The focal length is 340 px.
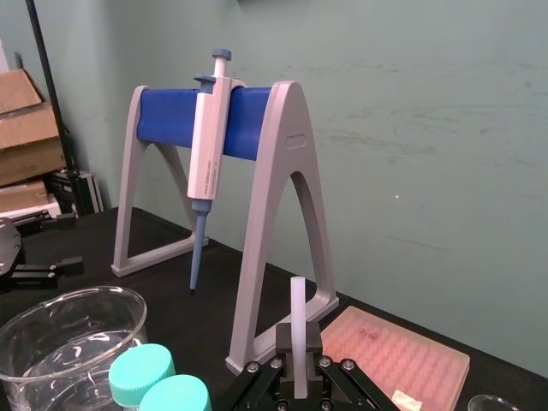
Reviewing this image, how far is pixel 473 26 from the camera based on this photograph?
1.662ft

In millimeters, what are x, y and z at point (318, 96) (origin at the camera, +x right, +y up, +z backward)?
(87, 241, -708)

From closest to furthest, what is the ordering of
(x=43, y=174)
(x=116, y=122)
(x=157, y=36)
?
(x=157, y=36) → (x=116, y=122) → (x=43, y=174)

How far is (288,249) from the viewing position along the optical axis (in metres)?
0.881

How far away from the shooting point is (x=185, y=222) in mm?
1214

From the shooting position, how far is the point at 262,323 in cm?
41.0

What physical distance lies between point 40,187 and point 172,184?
0.735 metres

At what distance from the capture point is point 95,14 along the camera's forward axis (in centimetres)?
119.4

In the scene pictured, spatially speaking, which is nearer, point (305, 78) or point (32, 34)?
point (305, 78)

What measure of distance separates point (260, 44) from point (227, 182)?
1.229 feet

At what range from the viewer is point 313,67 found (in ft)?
2.287

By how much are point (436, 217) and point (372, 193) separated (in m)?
0.129

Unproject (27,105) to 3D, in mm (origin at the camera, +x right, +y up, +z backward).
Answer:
(-1100, 464, -1471)

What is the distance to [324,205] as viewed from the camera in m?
0.778

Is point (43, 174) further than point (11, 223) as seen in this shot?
Yes

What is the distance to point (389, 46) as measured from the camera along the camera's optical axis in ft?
1.943

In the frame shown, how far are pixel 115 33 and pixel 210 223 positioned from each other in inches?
29.10

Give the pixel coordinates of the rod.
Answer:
[297, 301]
